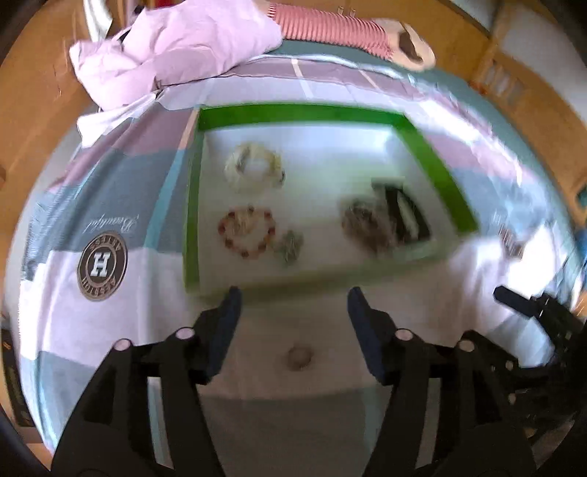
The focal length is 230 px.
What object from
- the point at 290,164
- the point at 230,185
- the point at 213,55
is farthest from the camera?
the point at 213,55

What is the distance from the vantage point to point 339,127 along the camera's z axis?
0.276 meters

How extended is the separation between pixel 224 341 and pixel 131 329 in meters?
0.156

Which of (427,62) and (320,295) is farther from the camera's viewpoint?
(427,62)

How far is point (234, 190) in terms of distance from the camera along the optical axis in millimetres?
248

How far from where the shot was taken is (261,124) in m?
0.252

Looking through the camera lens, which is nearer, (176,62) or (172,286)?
(172,286)

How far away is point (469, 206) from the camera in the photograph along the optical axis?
0.191 m

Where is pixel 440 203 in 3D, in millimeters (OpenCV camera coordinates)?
(181, -37, 234)

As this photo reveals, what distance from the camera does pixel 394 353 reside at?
0.222ft

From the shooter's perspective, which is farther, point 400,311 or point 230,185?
point 230,185

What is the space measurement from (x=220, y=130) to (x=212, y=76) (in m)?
0.289

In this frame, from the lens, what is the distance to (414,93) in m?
0.484

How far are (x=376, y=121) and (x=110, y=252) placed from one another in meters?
0.379

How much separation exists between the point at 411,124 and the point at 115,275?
16.08 inches

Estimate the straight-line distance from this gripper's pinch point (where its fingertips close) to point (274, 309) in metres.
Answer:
0.072

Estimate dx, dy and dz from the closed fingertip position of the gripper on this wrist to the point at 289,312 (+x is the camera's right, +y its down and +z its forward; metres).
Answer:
(-0.003, 0.035, 0.063)

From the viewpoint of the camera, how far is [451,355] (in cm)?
6.1

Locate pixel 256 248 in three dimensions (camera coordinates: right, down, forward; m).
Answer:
(-0.036, 0.014, 0.218)

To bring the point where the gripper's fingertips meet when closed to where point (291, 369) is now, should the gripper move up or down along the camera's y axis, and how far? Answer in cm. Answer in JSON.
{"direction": "down", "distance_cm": 8.2}

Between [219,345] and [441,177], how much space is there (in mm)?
279

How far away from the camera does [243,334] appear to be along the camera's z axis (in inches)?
7.04

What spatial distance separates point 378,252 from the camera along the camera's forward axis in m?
0.230

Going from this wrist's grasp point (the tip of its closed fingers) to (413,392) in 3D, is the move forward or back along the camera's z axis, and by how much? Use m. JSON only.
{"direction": "back", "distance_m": 0.084}

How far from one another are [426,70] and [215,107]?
44.93 inches

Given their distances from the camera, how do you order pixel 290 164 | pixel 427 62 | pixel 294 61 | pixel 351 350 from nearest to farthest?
pixel 351 350, pixel 290 164, pixel 294 61, pixel 427 62

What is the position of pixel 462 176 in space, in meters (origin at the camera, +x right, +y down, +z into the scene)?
(0.323, -0.108, 0.332)
